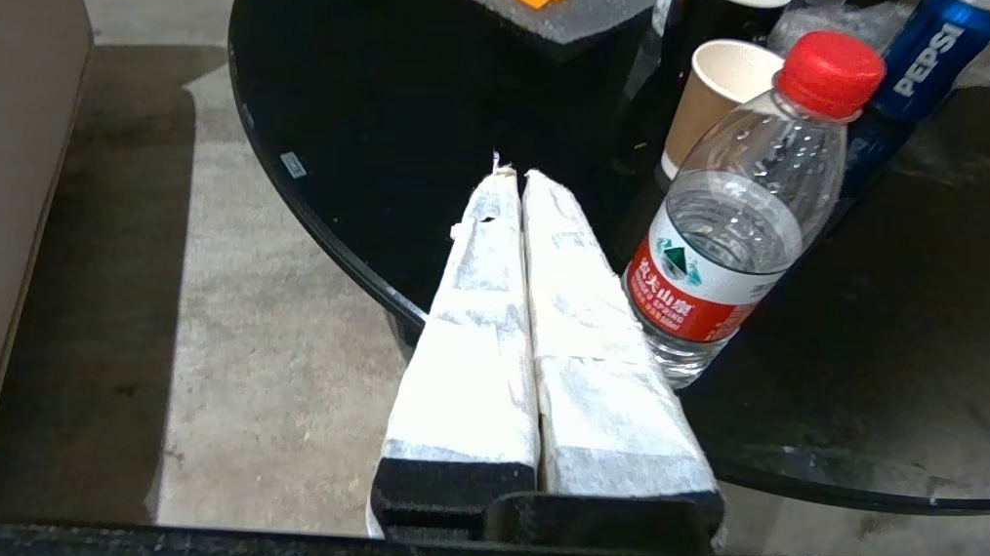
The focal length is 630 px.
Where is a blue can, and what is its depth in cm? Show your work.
Location: (954, 23)
Edges: (906, 24), (961, 70)
Apparent span = √((961 - 906)² + (70 - 24)²) = 72 px
Actual span ≈ 6.0 cm
Distance = focal length · actual span / apparent span = 630 · 6.0 / 72 = 52.5 cm
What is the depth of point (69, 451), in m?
0.71
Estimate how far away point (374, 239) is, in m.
0.41
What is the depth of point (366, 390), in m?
0.81
